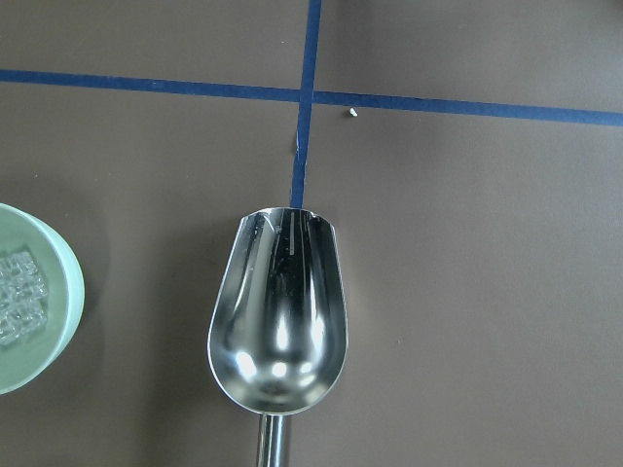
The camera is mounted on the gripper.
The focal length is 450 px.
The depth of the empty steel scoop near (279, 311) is 323mm.
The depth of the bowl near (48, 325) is 354mm.
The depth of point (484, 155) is 349mm.
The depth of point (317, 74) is 356mm.
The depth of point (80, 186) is 365mm.
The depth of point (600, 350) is 342mm.
